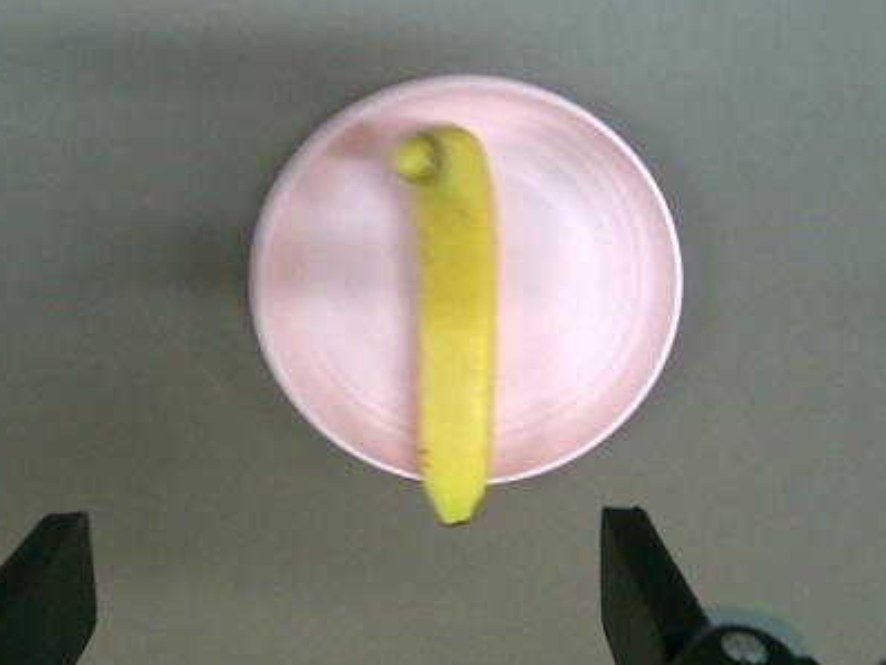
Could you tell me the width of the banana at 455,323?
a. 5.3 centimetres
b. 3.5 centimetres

b. 3.5 centimetres

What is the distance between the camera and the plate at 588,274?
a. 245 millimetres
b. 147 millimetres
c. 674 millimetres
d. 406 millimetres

d. 406 millimetres

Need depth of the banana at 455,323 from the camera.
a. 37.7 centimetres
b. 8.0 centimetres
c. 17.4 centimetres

a. 37.7 centimetres

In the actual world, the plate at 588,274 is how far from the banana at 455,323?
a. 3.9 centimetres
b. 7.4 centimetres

b. 7.4 centimetres

